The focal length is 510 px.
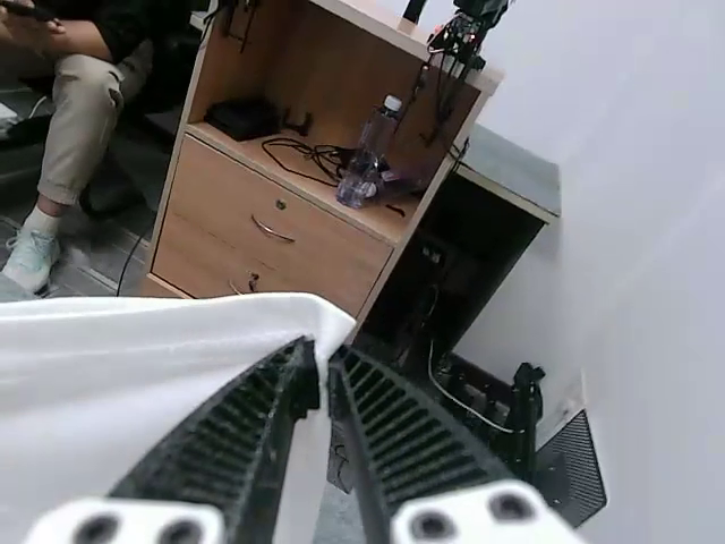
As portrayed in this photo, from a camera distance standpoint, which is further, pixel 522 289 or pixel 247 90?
pixel 522 289

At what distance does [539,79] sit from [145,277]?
109.0 centimetres

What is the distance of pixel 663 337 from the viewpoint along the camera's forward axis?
1.038 m

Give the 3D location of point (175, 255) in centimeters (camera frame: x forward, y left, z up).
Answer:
(119.3, 42.0, 2.4)

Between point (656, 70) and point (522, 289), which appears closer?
point (656, 70)

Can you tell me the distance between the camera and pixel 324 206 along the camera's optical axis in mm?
1031

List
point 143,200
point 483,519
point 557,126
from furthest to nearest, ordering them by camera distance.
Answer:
point 143,200, point 557,126, point 483,519

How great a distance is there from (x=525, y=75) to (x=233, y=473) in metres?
1.410

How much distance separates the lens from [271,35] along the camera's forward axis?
42.94 inches

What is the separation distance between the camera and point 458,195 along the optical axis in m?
1.260

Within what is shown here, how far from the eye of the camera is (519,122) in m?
1.360

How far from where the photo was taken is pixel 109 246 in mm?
1398

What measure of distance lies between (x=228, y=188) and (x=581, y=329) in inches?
37.66

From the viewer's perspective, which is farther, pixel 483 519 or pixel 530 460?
pixel 530 460

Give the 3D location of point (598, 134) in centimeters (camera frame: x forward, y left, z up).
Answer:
(127.2, -59.7, 32.4)

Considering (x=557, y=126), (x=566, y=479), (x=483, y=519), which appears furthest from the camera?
(x=557, y=126)

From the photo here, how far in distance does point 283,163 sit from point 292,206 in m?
0.100

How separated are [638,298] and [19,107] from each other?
180.5cm

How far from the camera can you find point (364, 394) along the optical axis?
105mm

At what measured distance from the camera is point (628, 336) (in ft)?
3.810

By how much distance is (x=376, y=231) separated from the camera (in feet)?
3.341

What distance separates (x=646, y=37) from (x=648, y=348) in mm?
700

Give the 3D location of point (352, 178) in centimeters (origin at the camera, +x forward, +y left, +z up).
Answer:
(105.1, 0.7, 17.9)
